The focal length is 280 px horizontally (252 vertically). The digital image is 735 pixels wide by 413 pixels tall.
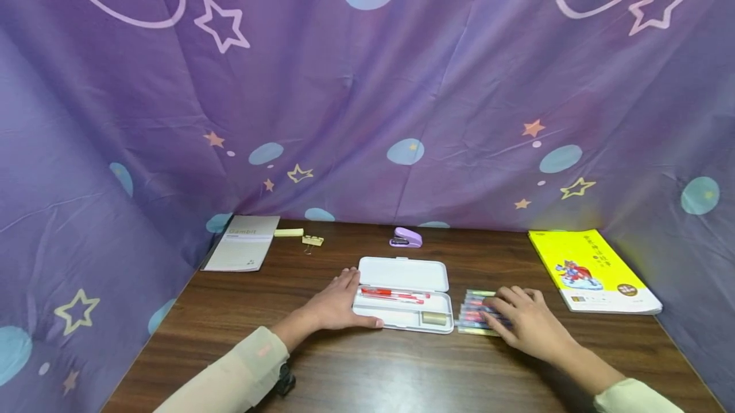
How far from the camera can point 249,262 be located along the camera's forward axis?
687mm

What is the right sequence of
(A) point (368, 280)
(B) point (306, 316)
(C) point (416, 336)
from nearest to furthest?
(B) point (306, 316) → (C) point (416, 336) → (A) point (368, 280)

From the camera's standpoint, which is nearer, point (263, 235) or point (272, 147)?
point (272, 147)

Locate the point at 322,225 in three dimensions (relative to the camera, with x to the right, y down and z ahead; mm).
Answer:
(-100, 55, 800)

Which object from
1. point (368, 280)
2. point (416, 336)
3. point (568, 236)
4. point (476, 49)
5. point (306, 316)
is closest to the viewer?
point (476, 49)

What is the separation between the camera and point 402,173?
602 millimetres

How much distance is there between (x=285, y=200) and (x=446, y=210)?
41.4cm

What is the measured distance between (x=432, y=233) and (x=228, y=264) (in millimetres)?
531

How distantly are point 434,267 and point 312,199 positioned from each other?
13.93 inches

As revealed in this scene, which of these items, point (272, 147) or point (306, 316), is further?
point (272, 147)

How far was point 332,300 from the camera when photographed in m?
0.521

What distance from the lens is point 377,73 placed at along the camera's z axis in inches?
17.75

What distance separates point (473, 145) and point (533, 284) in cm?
38.0

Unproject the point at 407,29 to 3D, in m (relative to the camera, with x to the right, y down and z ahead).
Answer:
(0.072, -0.285, 0.403)

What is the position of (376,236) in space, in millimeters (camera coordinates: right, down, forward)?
(49, 84, 759)

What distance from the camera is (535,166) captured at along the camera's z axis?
22.28 inches

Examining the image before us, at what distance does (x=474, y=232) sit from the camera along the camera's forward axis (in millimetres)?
780

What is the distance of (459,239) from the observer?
0.755 meters

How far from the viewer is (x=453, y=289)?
617 millimetres

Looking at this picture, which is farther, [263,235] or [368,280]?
[263,235]

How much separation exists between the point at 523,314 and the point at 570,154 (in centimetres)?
34.8

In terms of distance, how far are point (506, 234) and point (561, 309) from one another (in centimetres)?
24.0

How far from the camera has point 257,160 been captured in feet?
1.868
